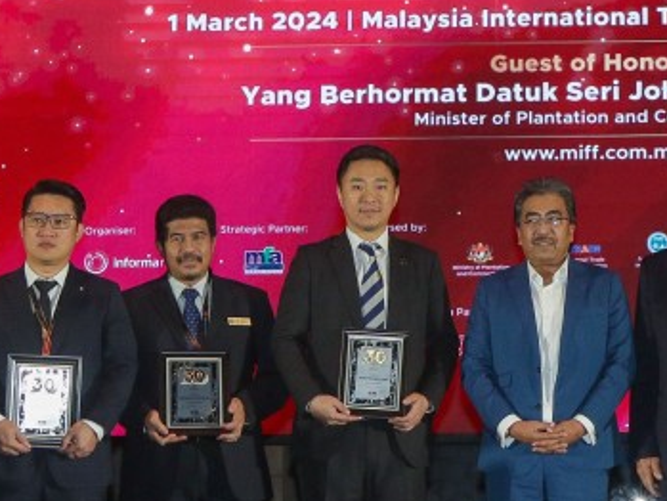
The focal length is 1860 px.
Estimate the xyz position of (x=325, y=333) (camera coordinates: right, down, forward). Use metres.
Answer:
(-0.02, 0.24, 5.42)

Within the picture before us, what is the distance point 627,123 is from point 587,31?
1.17 ft

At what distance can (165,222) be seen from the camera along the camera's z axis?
552 centimetres

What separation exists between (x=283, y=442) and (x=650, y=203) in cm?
153

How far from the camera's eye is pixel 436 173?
21.3ft

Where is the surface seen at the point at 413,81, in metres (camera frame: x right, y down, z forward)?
(0.28, -0.59, 6.54)

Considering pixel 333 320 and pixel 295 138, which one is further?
pixel 295 138

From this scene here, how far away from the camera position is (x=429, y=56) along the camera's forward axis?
6.55 meters

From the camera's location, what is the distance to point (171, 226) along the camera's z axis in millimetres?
5490

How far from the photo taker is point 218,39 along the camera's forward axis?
6627mm

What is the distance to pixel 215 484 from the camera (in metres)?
5.40

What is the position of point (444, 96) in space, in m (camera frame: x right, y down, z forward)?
(0.39, -0.54, 6.51)

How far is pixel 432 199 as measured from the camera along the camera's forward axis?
646 centimetres

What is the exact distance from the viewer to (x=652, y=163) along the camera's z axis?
639 cm

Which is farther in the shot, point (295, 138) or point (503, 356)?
point (295, 138)

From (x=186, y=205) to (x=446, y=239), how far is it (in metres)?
1.25

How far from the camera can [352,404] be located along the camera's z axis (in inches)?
205

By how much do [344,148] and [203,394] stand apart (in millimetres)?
1477

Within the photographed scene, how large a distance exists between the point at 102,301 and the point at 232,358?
1.35 ft

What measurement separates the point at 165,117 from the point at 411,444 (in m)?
1.82

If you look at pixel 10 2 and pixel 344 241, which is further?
pixel 10 2
